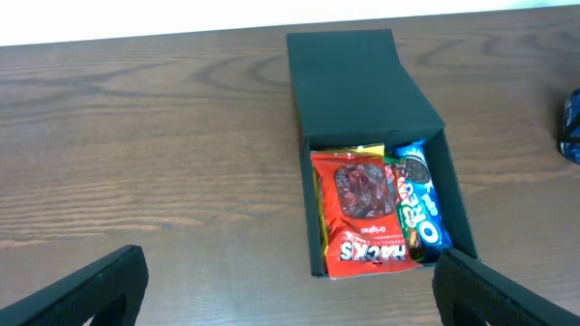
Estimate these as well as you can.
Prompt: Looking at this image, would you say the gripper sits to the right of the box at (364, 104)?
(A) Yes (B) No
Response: B

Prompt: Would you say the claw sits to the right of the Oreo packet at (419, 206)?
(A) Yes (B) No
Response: B

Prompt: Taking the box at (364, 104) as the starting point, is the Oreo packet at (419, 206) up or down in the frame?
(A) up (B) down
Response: B

